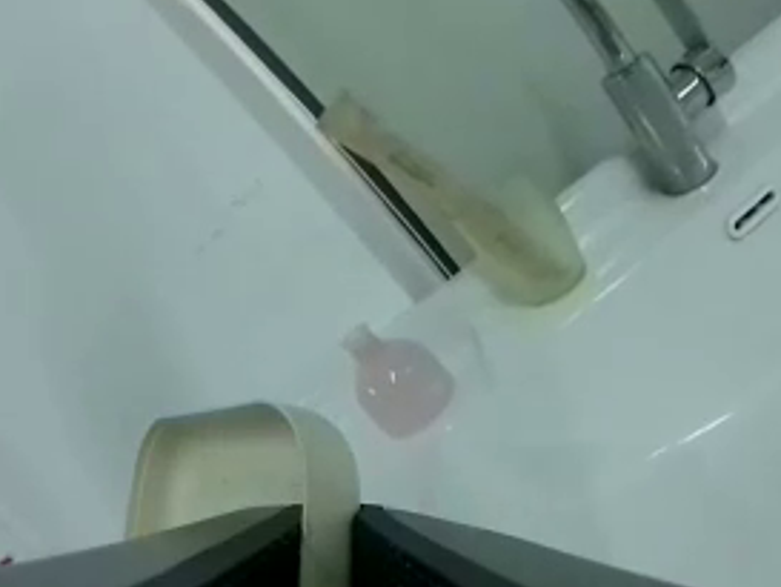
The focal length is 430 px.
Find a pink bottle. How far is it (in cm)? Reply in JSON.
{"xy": [404, 387], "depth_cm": 34.1}
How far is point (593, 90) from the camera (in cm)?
45.0
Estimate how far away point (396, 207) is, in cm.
53.4
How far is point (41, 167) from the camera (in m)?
0.459
